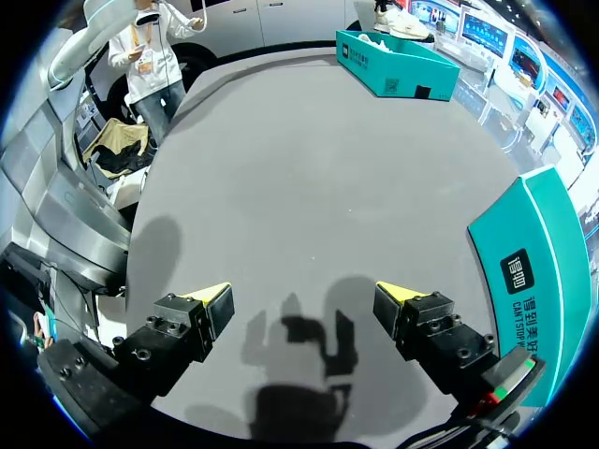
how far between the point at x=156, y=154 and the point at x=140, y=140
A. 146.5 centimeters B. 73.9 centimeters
A.
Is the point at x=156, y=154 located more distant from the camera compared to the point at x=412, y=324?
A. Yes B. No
A.
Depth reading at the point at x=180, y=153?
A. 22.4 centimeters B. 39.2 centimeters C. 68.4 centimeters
B.
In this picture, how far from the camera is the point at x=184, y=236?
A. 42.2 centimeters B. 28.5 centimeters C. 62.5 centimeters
B.
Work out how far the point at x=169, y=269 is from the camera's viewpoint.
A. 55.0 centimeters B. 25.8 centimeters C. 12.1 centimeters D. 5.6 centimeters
B.
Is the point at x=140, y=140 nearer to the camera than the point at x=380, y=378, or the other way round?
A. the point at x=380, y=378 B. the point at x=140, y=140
A.
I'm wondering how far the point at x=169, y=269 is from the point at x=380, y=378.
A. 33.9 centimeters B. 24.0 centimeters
A.
